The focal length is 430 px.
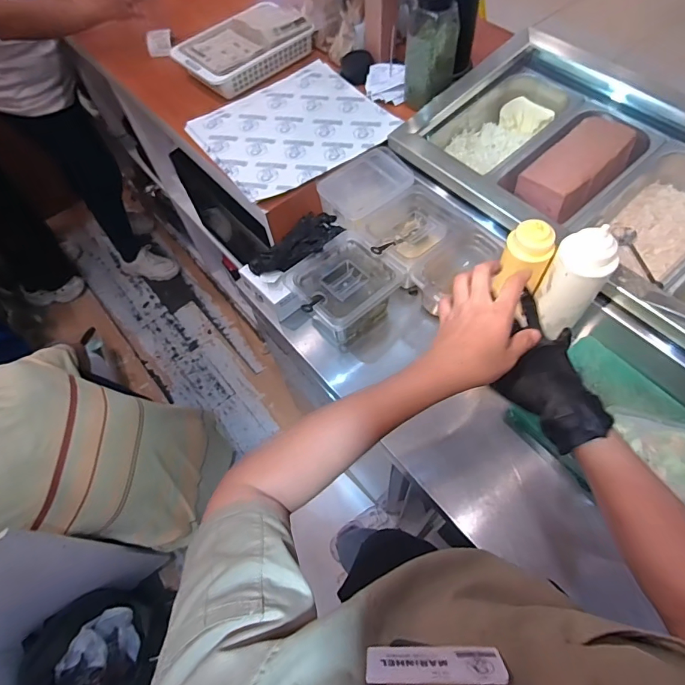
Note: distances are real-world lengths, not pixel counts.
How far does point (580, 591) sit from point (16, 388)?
1159mm

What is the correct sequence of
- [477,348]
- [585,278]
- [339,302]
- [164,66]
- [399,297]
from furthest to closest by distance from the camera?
[164,66] > [399,297] > [339,302] > [585,278] > [477,348]

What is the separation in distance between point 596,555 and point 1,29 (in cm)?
165.4

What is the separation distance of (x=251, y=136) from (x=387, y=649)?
94.1 centimetres

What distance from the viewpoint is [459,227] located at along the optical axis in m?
0.831

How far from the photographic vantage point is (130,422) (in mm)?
1059

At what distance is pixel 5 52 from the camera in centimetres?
122.5

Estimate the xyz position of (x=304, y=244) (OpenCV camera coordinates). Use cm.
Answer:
(-6.9, -17.7, 78.7)

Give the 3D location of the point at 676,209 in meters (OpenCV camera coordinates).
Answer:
(0.614, -0.245, 0.795)

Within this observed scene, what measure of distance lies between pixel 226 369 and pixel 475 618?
5.081 ft

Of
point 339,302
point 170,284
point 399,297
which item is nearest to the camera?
point 339,302

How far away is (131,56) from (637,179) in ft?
4.193

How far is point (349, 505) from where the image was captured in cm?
142.2

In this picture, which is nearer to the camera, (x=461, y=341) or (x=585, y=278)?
(x=461, y=341)

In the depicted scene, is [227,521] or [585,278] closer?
[227,521]

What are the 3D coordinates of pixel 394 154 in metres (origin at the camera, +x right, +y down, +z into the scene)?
(0.104, -0.378, 0.879)

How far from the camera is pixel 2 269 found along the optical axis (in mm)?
1820

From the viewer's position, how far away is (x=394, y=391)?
39.9 cm

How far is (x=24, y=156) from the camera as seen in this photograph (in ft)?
6.135

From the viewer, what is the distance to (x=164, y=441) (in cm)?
112.0

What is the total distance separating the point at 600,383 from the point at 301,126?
30.33 inches

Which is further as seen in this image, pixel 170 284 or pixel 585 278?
pixel 170 284

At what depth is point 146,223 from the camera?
2.149 meters
